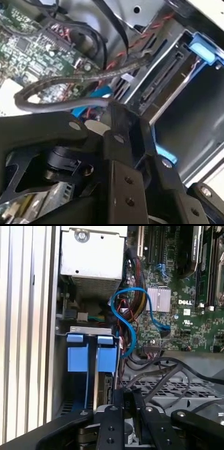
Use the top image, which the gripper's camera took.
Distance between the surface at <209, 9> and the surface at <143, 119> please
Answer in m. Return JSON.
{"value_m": 0.068}

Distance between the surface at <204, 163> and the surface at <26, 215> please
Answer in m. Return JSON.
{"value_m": 0.262}

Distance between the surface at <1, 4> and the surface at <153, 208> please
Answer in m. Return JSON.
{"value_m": 0.281}

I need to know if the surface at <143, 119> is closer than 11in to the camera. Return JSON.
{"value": true}

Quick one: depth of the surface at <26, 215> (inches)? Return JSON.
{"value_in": 14.5}

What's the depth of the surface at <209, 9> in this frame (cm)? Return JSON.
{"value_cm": 15.5}

